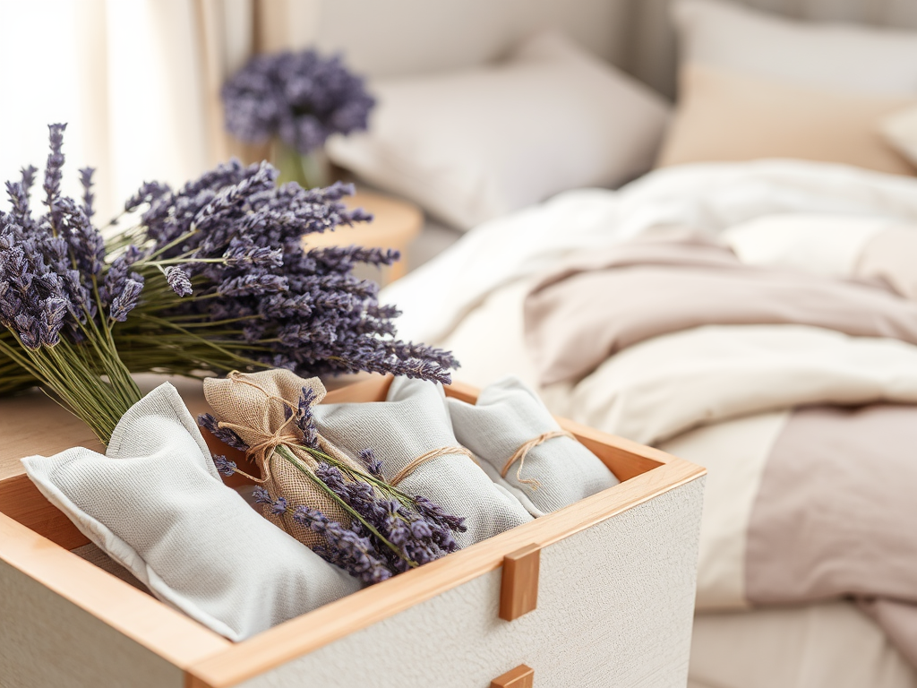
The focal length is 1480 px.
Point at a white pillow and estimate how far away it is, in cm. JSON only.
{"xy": [506, 132], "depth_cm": 214.5}
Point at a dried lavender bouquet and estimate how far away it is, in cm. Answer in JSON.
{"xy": [339, 486], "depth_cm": 70.5}
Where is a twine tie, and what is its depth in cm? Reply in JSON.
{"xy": [428, 459], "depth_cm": 75.9}
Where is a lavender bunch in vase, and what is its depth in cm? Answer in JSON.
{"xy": [295, 108], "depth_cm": 194.5}
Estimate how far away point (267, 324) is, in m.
0.856
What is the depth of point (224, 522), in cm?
68.7
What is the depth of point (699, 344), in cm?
130.8
